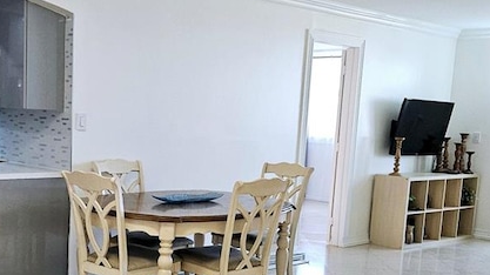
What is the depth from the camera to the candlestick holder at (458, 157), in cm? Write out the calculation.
Edges: (459, 142), (457, 173)
Physical size parallel to the image plane ≈ 35.5 cm
Size in the image = √((459 - 457)² + (173 - 142)²) = 31 px
Focal length ≈ 670 px
Distance from the camera = focal length · physical size / size in the image = 670 · 35.5 / 31 = 767.3 cm
